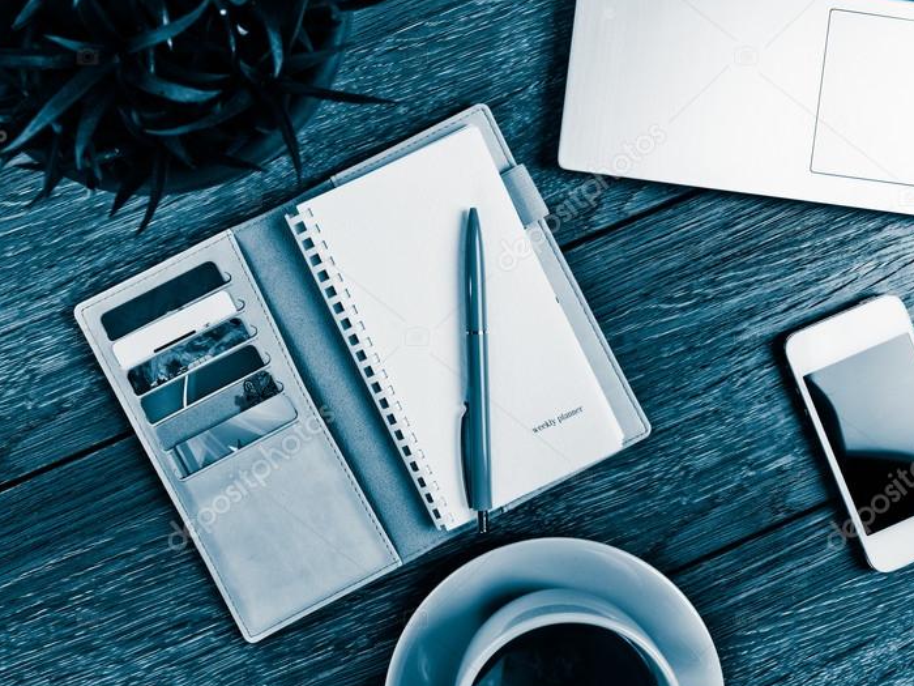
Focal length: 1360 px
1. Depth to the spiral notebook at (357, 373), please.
Along the camera's viewing axis, the spiral notebook at (357, 373) is 61.0 centimetres out.
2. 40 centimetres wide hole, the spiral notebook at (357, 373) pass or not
yep
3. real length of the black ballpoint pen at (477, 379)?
The real-world length of the black ballpoint pen at (477, 379) comes to approximately 14.0 centimetres.
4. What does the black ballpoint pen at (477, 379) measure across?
The black ballpoint pen at (477, 379) is approximately 0.9 centimetres in width.
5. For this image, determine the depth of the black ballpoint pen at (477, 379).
Seen from the camera, the black ballpoint pen at (477, 379) lies at a depth of 59.3 centimetres.
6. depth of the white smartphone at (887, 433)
The camera's distance to the white smartphone at (887, 433) comes out to 62.7 centimetres.
